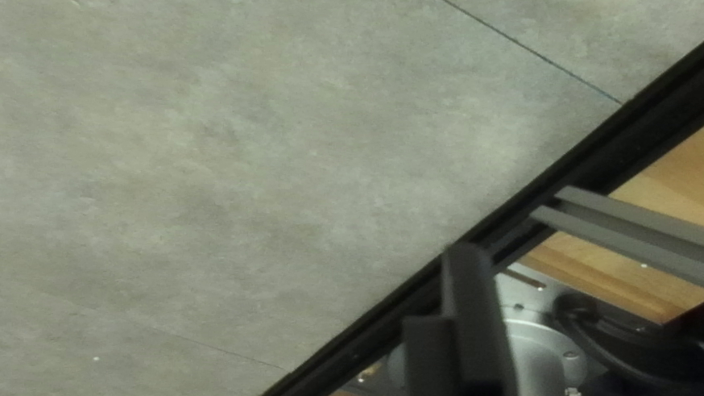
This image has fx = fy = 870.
How far from the camera would you say the surface at column 130, row 368 is? (Unit: centimeters) Answer in JSON.
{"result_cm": 59.7}
How far back from the surface at column 104, row 16 is the surface at column 92, row 332 along the optical axis? (Unit: centimeters) Answer in JSON.
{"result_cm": 20.4}
What's the distance to the surface at column 598, row 252 from the camera position? (Unit: centimeters) Answer in JSON.
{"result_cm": 47.2}
From the camera's viewpoint, is the surface at column 139, row 381 closer in than the surface at column 219, row 293? Answer in JSON.
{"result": false}
how far away is the surface at column 219, row 293 from the surface at column 598, row 252
(Unit: centimeters) Answer in JSON.
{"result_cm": 21.9}
How far back from the lens is the surface at column 404, row 98? (Unit: centimeters) Answer in JSON.
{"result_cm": 37.5}
